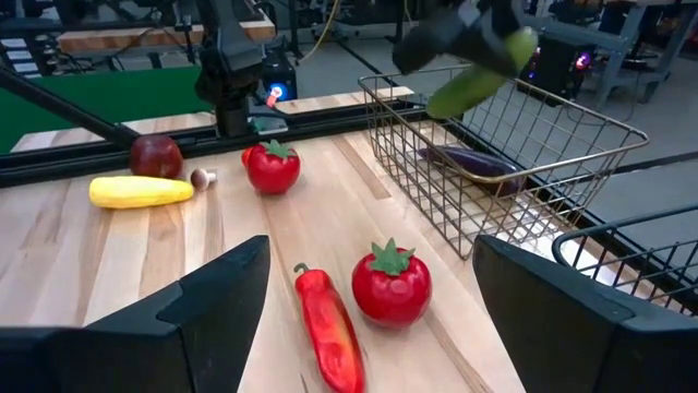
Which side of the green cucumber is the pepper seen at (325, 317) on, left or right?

left

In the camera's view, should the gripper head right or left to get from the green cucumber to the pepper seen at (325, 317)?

left

